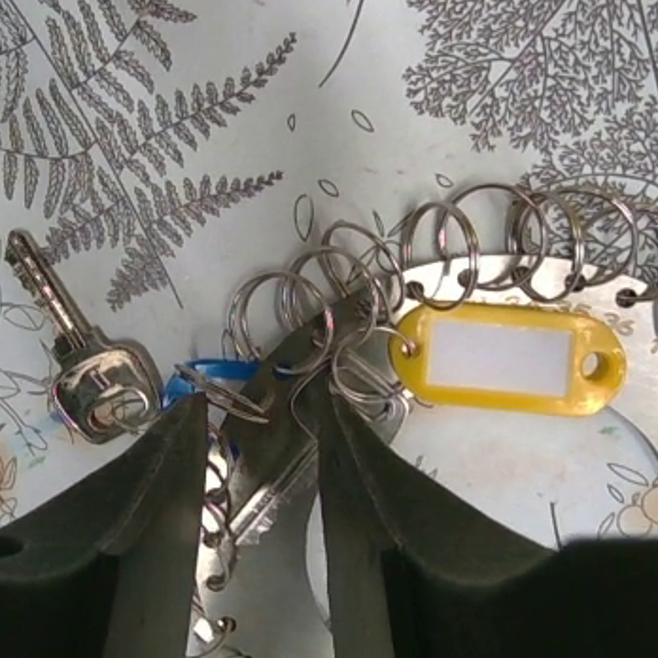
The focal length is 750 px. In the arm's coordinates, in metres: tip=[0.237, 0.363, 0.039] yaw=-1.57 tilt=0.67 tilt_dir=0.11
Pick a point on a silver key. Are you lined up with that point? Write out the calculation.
Silver key: at (108, 382)
Where the gripper would land if it went straight down: (269, 380)
Error right in the image: about -0.039 m
Error up in the image: about -0.002 m
Image right, in the arm's axes = (cos(yaw), sin(yaw)) = (cos(-1.57), sin(-1.57)) = (0.001, -1.000)
Image up, in the arm's axes = (-sin(yaw), cos(yaw)) = (1.000, 0.001)
Move = error right * image right + error up * image up = -0.039 * (0.001, -1.000) + (-0.002) * (1.000, 0.001) = (-0.002, 0.039) m
Goal = tip + move = (0.237, 0.363) + (-0.002, 0.039) = (0.235, 0.402) m
Length of the move = sqrt((-0.002)^2 + 0.039^2) = 0.039 m
Lined up (within 0.02 m)? 0.039 >= 0.02, so no
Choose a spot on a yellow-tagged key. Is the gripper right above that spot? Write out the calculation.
Yellow-tagged key: at (479, 354)
Where the gripper would land if it went straight down: (269, 380)
Error right in the image: about 0.045 m
Error up in the image: about 0.008 m
Image right, in the arm's axes = (cos(yaw), sin(yaw)) = (cos(-1.57), sin(-1.57)) = (0.001, -1.000)
Image up, in the arm's axes = (-sin(yaw), cos(yaw)) = (1.000, 0.001)
Move = error right * image right + error up * image up = 0.045 * (0.001, -1.000) + 0.008 * (1.000, 0.001) = (0.008, -0.045) m
Goal = tip + move = (0.237, 0.363) + (0.008, -0.045) = (0.245, 0.318) m
Length of the move = sqrt(0.008^2 + (-0.045)^2) = 0.046 m
Lined up (within 0.02 m)? 0.046 >= 0.02, so no
